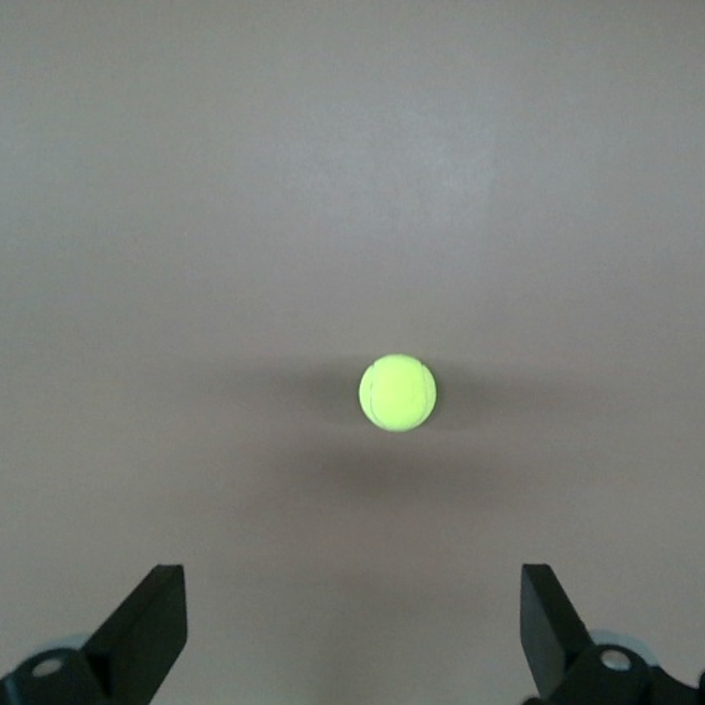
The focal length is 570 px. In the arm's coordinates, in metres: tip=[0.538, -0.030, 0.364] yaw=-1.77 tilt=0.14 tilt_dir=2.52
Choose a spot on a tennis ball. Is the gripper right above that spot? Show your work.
Tennis ball: at (397, 385)
Where the gripper would land: (402, 341)
Gap right in the picture ≈ -0.003 m
Gap up in the picture ≈ -0.026 m
Picture right, in the arm's axes = (cos(yaw), sin(yaw)) = (cos(-1.77), sin(-1.77)) = (-0.198, -0.980)
Picture up, in the arm's axes = (-sin(yaw), cos(yaw)) = (0.980, -0.198)
Move = gap right * picture right + gap up * picture up = -0.003 * (-0.198, -0.980) + (-0.026) * (0.980, -0.198) = (-0.025, 0.008) m
New position = tip + move = (0.538, -0.030) + (-0.025, 0.008) = (0.513, -0.022) m
Length of the move = sqrt((-0.025)^2 + 0.008^2) = 0.026 m
Lined up (within 0.02 m)? 0.026 >= 0.02, so no
